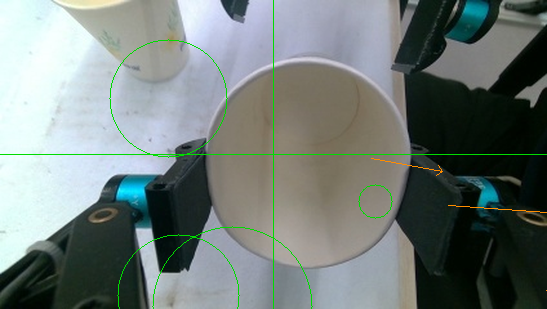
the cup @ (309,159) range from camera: 15.0 centimetres.
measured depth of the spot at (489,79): 89.7 centimetres.
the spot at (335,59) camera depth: 23.5 centimetres.
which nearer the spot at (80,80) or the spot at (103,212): The spot at (103,212).
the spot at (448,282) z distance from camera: 25.8 centimetres.
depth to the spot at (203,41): 24.1 centimetres.
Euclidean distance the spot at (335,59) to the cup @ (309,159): 12.3 centimetres.
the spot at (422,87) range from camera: 32.9 centimetres.
